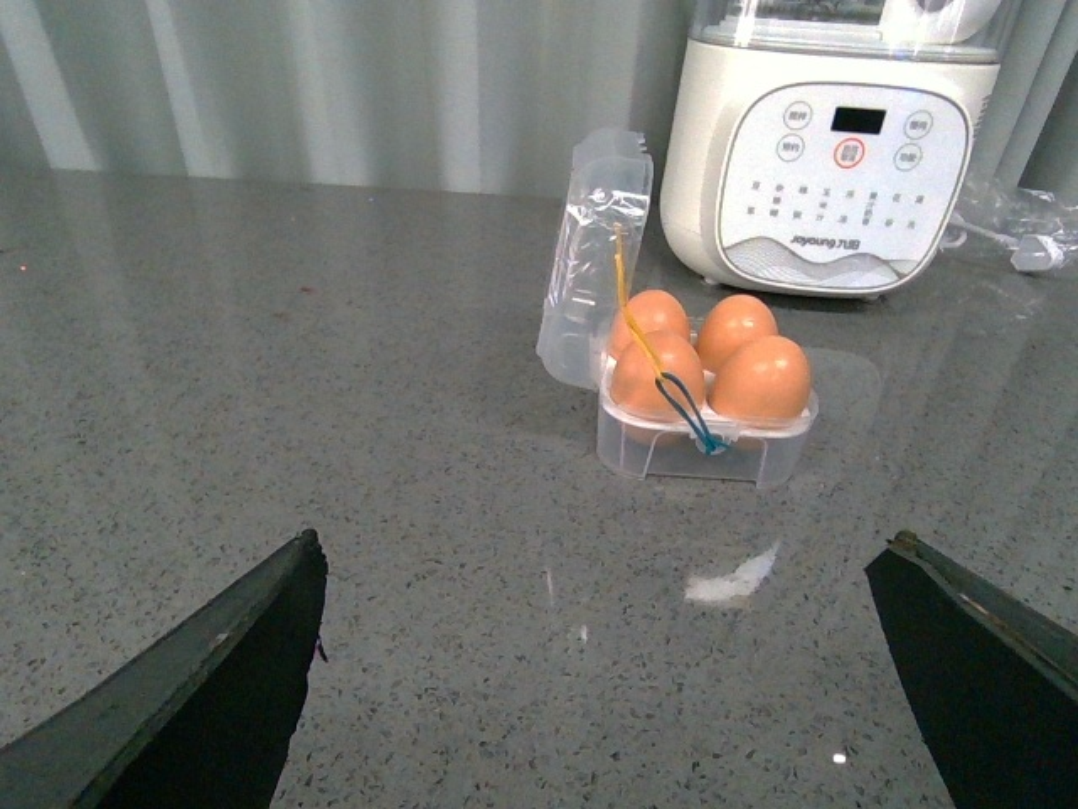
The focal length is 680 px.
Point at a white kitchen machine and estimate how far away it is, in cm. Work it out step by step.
Position in the image: (829, 117)
Edge pixels: (678, 108), (968, 160)
Apparent size = √((968 - 678)² + (160 - 108)²) = 295 px
Actual size ≈ 19.5 cm
Distance = focal length × actual size / apparent size = 680 × 19.5 / 295 = 44.9 cm
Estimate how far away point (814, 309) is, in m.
0.502
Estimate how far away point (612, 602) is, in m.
0.254
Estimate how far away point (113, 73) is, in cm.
69.9
